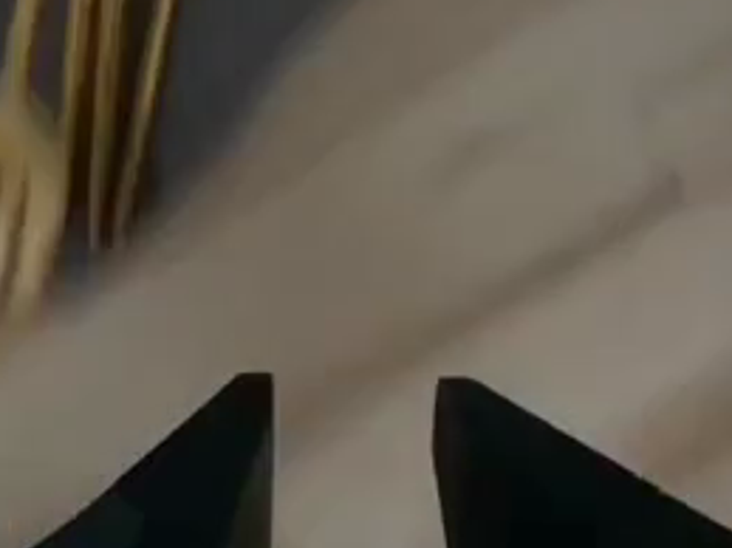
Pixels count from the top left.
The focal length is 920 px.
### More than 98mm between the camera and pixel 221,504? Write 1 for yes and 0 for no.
0

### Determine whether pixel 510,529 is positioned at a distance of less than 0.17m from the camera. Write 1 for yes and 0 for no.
1

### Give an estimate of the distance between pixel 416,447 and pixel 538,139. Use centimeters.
A straight line from pixel 416,447 to pixel 538,139 would be 9.6cm long.

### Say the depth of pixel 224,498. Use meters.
The estimated depth of pixel 224,498 from the camera is 0.072m.

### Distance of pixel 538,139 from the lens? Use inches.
Pixel 538,139 lies at roughly 10.6in from the camera.

